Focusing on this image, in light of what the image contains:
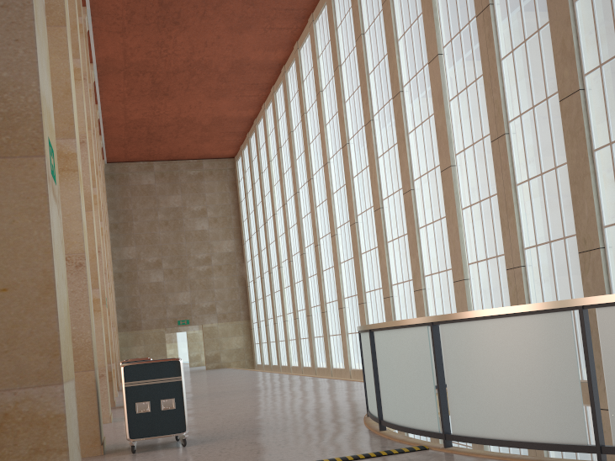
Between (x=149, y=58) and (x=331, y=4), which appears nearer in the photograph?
(x=331, y=4)

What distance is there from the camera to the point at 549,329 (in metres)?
8.14

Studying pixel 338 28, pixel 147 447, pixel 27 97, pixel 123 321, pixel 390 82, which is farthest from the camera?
pixel 123 321

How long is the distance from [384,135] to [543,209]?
1127cm

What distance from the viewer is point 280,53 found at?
4168 cm

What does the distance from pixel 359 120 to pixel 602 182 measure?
1637cm

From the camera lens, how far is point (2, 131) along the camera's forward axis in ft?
22.3

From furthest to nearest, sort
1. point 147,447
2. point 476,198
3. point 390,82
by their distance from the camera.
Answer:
point 390,82, point 476,198, point 147,447

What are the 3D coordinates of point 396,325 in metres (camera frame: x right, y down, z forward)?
(1.30, 1.39, 10.73)

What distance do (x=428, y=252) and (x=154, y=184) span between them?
39.9m

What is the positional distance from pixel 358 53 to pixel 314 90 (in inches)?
296

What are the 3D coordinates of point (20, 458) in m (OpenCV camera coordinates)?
(-2.50, 1.99, 6.36)

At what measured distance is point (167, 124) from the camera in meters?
52.1

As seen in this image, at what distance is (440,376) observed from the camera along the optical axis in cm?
973

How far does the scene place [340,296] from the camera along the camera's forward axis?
116 ft

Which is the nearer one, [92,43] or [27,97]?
[27,97]

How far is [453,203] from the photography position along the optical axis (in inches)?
900

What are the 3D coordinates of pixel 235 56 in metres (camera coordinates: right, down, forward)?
(-3.90, -9.43, 41.51)

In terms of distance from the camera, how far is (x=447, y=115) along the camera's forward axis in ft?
76.0

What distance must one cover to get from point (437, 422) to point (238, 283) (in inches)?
2056

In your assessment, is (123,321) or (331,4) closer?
(331,4)

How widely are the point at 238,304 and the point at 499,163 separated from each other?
142ft

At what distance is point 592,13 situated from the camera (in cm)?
1622
